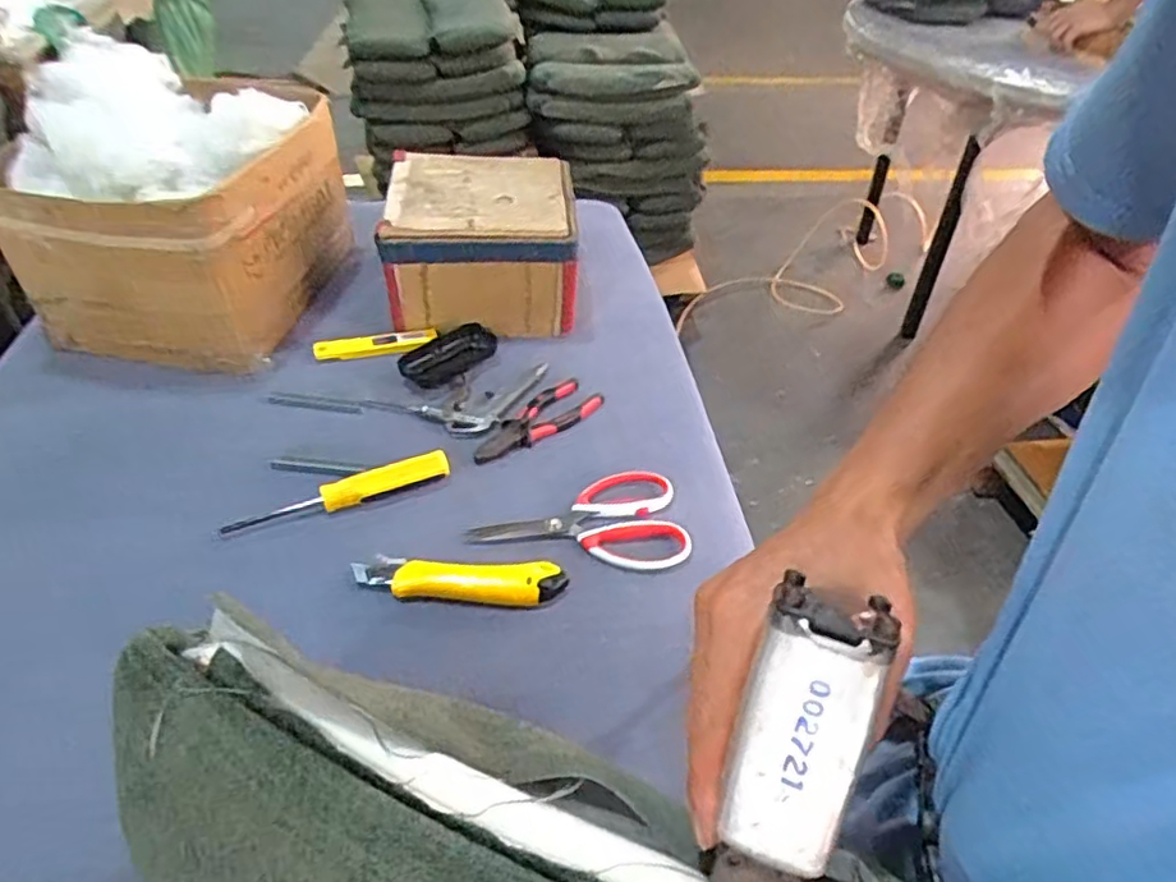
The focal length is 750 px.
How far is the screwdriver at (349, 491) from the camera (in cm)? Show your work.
Edge pixels: (218, 533), (448, 461)
Real size across the view ≈ 21.4 cm
Size in the image = √((448 − 218)² + (533 − 461)²) = 241 px
Depth = focal length × real size / size in the image = 750 × 21.4 / 241 = 66.6 cm
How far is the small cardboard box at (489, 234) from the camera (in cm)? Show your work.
Edge pixels: (374, 241), (578, 241)
Real size across the view ≈ 24.9 cm
Size in the image = 578 − 374 = 204 px
Depth = focal length × real size / size in the image = 750 × 24.9 / 204 = 91.5 cm
